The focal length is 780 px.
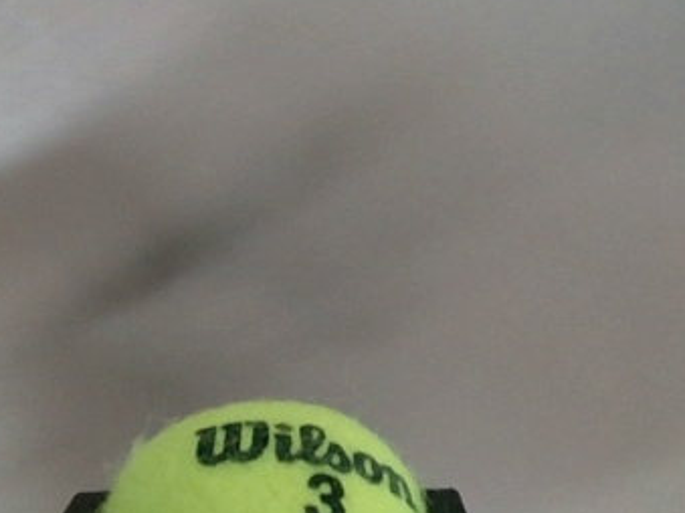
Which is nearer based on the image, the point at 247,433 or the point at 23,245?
the point at 247,433

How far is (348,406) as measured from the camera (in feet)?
1.282

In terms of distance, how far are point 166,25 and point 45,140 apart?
3.07 inches

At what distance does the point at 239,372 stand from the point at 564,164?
18.2cm

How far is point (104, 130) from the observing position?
33.7 cm

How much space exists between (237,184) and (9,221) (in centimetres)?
11.2

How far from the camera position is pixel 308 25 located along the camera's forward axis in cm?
31.1

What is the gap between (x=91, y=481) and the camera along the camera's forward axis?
425 mm

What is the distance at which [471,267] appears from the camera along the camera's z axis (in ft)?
1.157

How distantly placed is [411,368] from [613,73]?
0.161m

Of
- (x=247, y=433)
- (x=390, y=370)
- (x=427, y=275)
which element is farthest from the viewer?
(x=390, y=370)

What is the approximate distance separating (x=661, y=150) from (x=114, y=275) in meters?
0.249

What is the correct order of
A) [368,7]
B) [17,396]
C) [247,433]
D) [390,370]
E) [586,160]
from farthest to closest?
1. [17,396]
2. [390,370]
3. [586,160]
4. [368,7]
5. [247,433]

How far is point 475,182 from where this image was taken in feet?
1.099

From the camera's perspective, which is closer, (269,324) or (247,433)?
(247,433)

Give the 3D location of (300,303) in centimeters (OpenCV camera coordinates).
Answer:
(-2.0, 2.2, 36.7)

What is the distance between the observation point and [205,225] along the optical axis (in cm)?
35.3

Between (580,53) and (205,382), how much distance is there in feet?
0.760

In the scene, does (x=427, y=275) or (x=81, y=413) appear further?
(x=81, y=413)

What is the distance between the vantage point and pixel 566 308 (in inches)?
14.11

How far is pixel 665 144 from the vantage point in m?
0.322

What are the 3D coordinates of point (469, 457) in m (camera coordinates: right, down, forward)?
(0.064, 0.101, 0.399)

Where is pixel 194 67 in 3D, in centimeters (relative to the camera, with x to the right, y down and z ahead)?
(-6.1, -7.9, 32.2)
